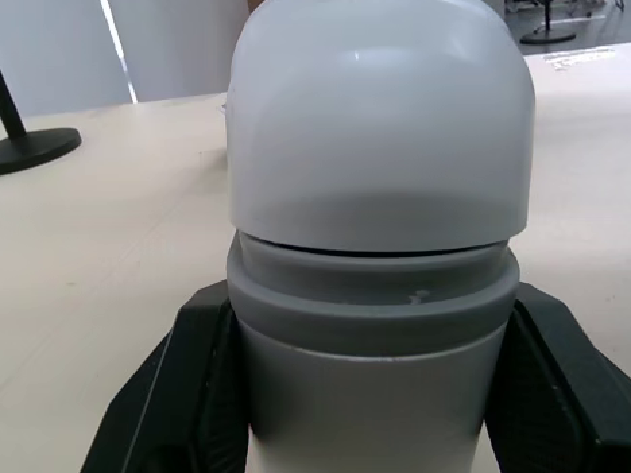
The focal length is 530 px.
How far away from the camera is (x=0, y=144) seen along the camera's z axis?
51.7cm

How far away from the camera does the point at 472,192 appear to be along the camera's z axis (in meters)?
0.062

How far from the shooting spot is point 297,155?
0.204 feet

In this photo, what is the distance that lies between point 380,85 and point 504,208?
2.1 cm

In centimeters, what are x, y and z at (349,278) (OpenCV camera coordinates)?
(0.4, 0.5, 6.2)

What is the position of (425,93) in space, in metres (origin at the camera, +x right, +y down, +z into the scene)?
(0.013, -0.016, 0.061)

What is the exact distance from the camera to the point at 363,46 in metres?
0.063

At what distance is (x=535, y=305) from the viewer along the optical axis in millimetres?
75

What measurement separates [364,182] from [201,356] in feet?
0.100

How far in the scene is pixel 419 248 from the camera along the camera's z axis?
61 millimetres

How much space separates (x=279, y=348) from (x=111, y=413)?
22mm

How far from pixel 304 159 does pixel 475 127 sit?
0.020 m

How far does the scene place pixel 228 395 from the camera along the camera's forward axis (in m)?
0.069

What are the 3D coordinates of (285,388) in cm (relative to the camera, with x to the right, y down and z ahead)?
(-0.4, 2.1, 7.1)

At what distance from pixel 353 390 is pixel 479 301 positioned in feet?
0.063

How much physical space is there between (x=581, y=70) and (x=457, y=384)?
457 mm

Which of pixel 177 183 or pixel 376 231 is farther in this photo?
pixel 177 183

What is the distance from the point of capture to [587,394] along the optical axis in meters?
0.060

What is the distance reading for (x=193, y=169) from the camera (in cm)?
38.7

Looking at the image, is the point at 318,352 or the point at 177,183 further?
the point at 177,183
